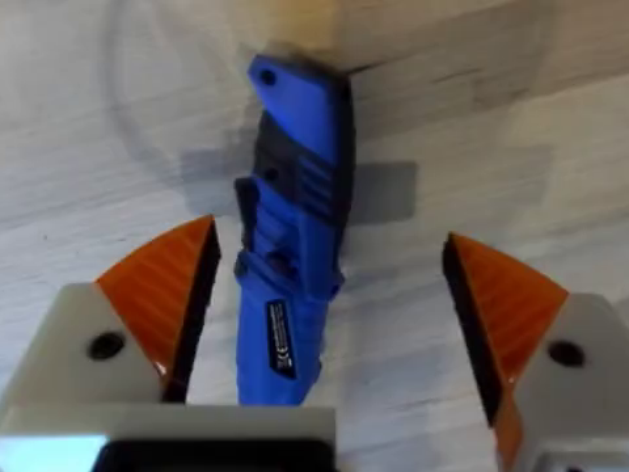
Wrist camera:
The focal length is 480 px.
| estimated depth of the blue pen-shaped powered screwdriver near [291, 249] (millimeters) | 226 |
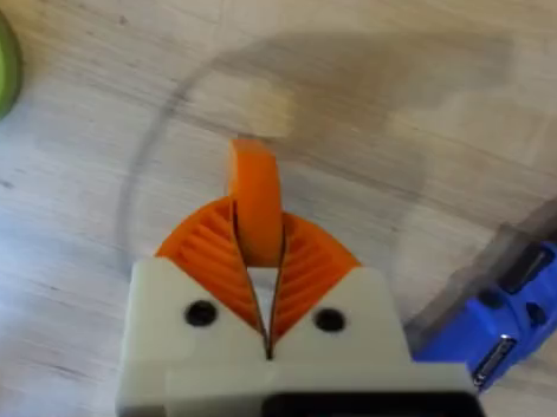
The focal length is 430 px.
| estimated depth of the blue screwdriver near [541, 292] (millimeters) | 268 |
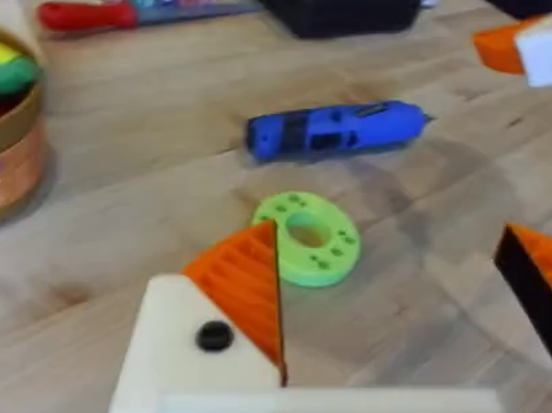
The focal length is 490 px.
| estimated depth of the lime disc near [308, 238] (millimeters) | 410 |
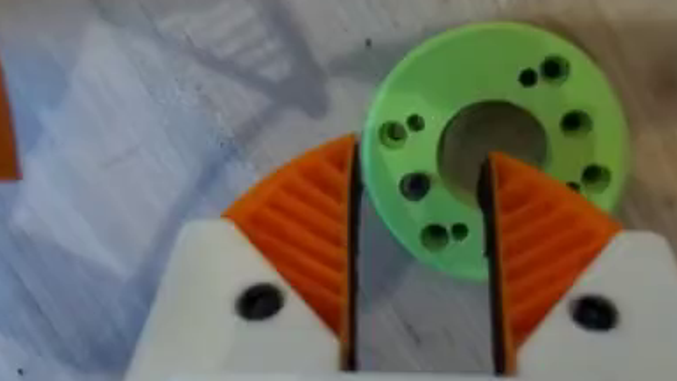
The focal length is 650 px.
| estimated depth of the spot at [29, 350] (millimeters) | 287 |
